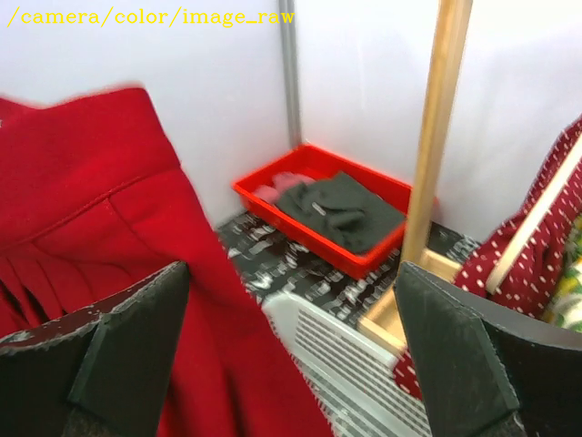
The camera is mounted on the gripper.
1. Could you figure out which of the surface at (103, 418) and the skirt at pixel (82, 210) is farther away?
My answer is the skirt at pixel (82, 210).
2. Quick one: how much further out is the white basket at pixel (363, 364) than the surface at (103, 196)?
Looks like 388 mm.
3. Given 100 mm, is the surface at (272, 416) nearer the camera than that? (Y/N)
N
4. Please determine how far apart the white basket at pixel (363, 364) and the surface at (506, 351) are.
Estimated: 511 mm.
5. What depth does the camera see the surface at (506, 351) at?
71 mm, roughly.
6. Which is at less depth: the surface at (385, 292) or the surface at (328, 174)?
Should be the surface at (385, 292).
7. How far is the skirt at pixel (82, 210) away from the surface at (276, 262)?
Somewhere around 672 mm.
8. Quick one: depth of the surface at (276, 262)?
Looks like 816 mm.
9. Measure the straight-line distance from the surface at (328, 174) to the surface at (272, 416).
Best guess: 922 mm.
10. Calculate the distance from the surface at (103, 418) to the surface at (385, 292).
Straight line: 692 mm.
